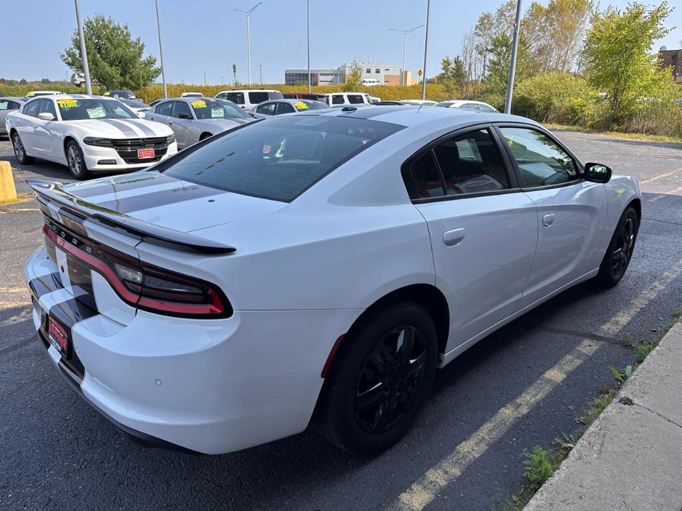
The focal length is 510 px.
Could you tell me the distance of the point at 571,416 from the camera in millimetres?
2779

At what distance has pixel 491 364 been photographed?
132 inches

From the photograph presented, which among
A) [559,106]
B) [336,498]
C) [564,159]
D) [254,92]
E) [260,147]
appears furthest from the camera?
[559,106]

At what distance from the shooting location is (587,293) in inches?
179

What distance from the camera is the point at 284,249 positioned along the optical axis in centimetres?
186

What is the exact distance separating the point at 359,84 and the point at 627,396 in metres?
48.6

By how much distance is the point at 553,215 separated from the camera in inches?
129

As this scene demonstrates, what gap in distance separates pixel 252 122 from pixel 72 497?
2355 millimetres

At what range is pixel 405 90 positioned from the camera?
53656 millimetres

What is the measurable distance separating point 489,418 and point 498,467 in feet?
1.35

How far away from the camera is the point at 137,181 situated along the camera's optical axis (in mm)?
2721

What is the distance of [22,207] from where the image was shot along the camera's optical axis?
24.7 ft

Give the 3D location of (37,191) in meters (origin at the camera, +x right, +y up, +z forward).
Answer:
(-1.48, 0.31, 2.50)

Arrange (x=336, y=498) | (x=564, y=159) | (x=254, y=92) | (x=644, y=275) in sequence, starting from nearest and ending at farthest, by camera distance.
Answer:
1. (x=336, y=498)
2. (x=564, y=159)
3. (x=644, y=275)
4. (x=254, y=92)

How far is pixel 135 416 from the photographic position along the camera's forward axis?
1.83 m

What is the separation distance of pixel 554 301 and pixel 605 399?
165cm

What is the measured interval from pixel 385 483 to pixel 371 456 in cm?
15

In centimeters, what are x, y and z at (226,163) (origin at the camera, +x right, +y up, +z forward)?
(-63, 50, 278)

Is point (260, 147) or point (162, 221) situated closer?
point (162, 221)

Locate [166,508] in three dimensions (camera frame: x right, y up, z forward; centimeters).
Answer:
(-72, -105, 211)

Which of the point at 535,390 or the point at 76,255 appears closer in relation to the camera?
the point at 76,255

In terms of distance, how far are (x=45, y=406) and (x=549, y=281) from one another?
3168 mm

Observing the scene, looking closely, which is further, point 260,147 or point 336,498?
point 260,147
